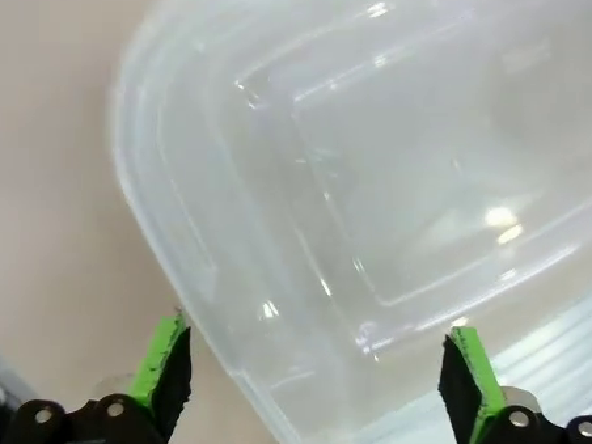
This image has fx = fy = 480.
the spot at (x=464, y=297) distance from lens = 9.6 in
measured depth of the spot at (x=426, y=275) = 9.3 in
the spot at (x=449, y=174) z distance from camera = 8.6 in
the spot at (x=62, y=256) depth (from camera) = 8.3 in
estimated 3D distance, the spot at (x=519, y=20) to the spot at (x=426, y=275) = 5.4 in
